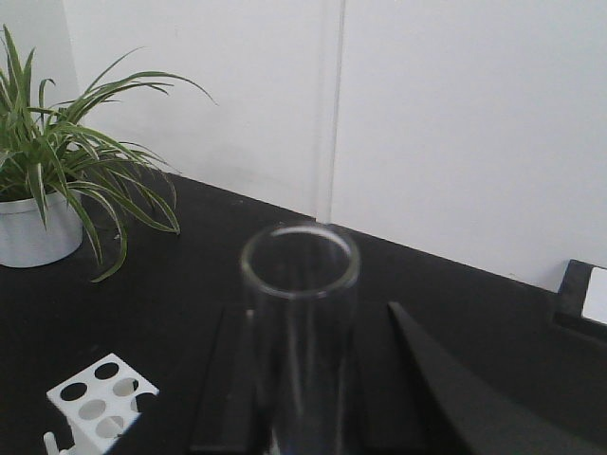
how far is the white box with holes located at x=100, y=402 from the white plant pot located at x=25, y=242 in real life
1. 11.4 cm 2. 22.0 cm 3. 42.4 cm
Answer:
3
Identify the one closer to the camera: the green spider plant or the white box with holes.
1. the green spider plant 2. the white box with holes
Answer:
2
